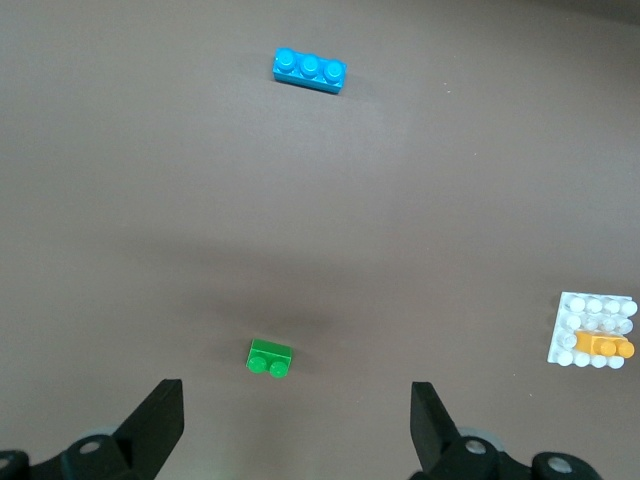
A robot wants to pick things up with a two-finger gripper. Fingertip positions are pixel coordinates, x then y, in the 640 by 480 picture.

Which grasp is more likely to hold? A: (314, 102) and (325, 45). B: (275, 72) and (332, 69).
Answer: A

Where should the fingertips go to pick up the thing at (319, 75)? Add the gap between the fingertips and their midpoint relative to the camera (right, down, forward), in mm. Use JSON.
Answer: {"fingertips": [[305, 91], [313, 51]], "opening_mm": 52, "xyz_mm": [-19, -236, 526]}

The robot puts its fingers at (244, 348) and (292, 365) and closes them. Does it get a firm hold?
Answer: Yes

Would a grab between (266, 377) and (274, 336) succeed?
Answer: Yes

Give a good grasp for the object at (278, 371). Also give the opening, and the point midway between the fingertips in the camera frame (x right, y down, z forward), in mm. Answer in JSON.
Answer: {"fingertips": [[241, 358], [297, 353]], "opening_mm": 86, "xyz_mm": [-82, 172, 597]}

